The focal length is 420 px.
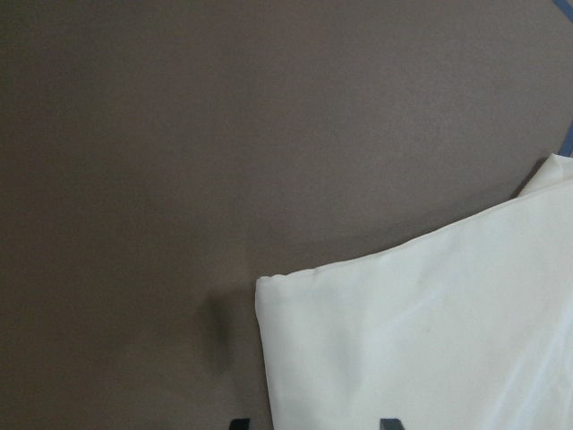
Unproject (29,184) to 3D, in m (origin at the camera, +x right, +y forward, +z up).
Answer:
(-0.100, 0.161, 0.013)

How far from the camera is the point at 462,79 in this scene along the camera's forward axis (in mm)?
240

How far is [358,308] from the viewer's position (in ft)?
0.650

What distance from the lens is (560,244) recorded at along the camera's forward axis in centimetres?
25.2

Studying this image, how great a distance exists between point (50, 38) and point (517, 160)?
9.83 inches

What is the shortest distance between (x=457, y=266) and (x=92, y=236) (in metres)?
0.180

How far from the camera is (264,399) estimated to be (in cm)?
18.4

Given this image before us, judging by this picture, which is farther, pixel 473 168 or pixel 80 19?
pixel 473 168

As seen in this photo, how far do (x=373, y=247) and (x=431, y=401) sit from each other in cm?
8.4

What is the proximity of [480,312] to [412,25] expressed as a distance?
163mm

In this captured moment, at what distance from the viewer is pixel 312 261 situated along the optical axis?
0.650ft

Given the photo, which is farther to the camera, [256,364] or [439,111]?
[439,111]

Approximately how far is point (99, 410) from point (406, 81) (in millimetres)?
213

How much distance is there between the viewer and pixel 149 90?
180mm

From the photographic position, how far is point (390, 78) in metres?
0.224

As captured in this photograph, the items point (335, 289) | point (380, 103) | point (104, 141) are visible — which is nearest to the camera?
point (104, 141)

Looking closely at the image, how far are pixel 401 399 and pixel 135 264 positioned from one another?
14.2 centimetres

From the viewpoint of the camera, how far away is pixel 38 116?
0.540ft

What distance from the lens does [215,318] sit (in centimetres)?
18.0

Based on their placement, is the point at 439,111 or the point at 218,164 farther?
the point at 439,111

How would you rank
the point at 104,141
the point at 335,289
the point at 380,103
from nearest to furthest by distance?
the point at 104,141 → the point at 335,289 → the point at 380,103

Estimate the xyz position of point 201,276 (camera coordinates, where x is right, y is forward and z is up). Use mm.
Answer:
(-37, 180, -25)

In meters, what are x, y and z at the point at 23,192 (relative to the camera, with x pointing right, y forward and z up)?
(-0.102, 0.160, 0.010)
